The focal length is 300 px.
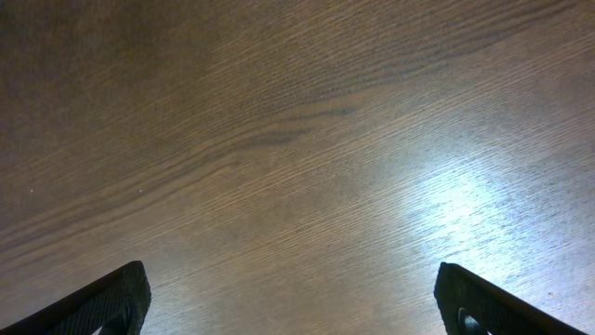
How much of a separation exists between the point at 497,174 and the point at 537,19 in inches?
4.54

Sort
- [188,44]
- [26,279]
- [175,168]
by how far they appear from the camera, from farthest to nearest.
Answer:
[26,279]
[175,168]
[188,44]

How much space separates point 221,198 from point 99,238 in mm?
114

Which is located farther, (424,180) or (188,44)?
(424,180)

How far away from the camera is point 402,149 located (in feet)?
0.776

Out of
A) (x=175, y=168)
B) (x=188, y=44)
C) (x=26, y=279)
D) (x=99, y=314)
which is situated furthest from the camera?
(x=26, y=279)

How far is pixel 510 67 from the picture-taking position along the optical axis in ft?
0.722

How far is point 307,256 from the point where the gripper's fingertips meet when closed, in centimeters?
17.2

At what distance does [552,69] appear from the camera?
221 millimetres

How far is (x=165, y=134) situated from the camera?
23.2cm

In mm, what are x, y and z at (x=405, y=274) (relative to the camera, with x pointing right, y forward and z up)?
(99, 267, -95)

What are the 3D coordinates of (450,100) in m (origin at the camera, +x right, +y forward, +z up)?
(0.118, 0.227, 0.049)

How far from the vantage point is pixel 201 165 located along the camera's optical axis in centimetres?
23.9

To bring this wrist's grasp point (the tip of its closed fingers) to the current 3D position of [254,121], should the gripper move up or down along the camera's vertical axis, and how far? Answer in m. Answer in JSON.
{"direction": "up", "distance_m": 0.069}

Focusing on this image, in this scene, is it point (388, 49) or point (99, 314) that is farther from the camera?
point (388, 49)

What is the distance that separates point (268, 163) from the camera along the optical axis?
9.41 inches

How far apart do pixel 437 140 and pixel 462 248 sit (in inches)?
3.97

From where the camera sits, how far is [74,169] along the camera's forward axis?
0.240 metres

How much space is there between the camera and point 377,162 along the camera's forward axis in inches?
9.41

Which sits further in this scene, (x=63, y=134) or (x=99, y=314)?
(x=63, y=134)

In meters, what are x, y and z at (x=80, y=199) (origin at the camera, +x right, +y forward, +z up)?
(-0.177, 0.247, -0.027)

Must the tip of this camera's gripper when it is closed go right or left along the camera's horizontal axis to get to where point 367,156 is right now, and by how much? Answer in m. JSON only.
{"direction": "right", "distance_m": 0.058}

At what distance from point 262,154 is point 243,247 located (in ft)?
0.273

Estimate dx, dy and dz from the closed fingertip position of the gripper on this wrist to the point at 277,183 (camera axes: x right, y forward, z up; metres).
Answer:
(-0.014, 0.149, 0.021)

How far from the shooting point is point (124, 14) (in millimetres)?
210

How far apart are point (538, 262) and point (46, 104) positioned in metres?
0.427

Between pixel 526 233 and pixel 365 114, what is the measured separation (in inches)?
6.95
